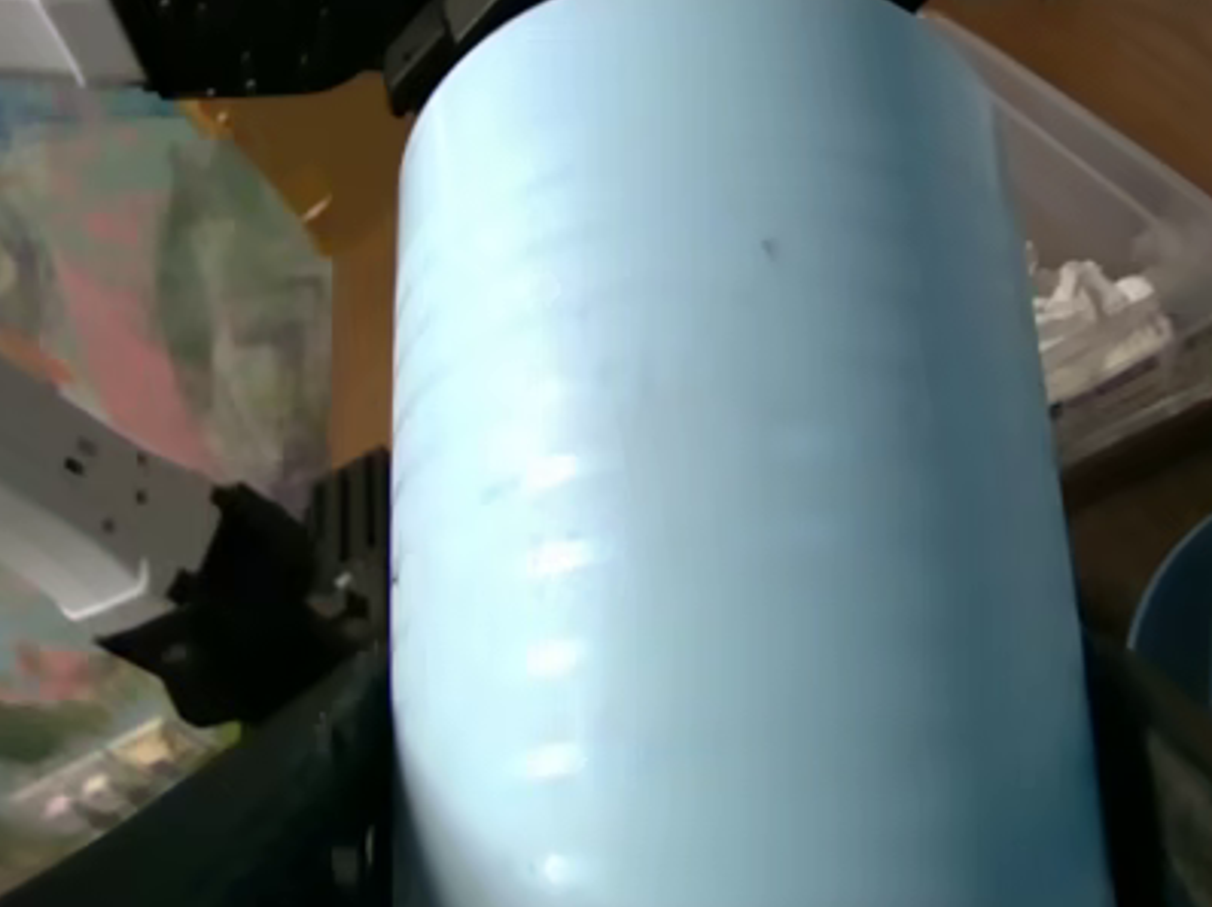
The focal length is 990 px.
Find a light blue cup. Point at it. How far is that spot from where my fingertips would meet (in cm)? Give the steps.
Where the fingertips would meet: pixel (710, 729), depth ≈ 9.5 cm
Light blue cup: pixel (738, 631), depth ≈ 6.9 cm
Forward = object depth - fingertip depth = 6.9 - 9.5 = -2.6 cm
Right of the fingertips ≈ 0.2 cm
Down from the fingertips ≈ -1.6 cm
Total distance = sqrt(forward^2 + right^2 + down^2) = sqrt((-2.6)^2 + 0.2^2 + (-1.6)^2) = 3.1 cm
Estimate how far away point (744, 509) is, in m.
0.072
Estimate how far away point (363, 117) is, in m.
0.924
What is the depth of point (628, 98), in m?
0.087
